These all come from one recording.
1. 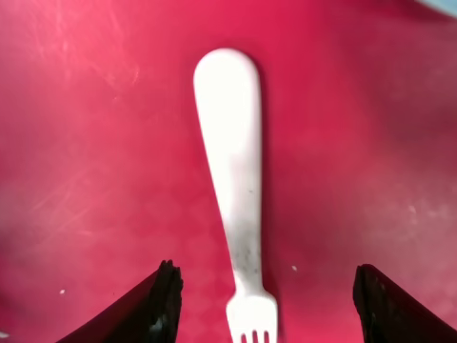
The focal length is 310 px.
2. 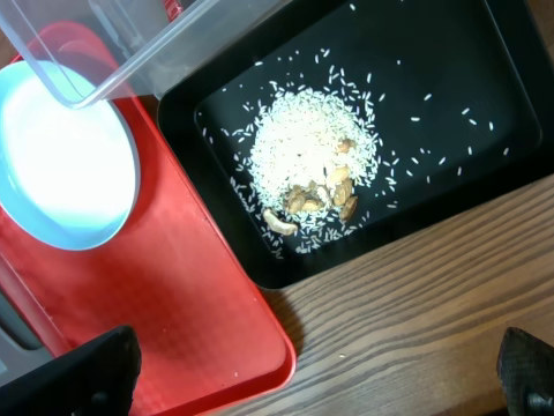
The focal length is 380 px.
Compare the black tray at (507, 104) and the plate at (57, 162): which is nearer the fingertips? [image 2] The black tray — that one's closer.
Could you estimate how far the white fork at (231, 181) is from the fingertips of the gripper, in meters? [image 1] Estimated at 0.042 m.
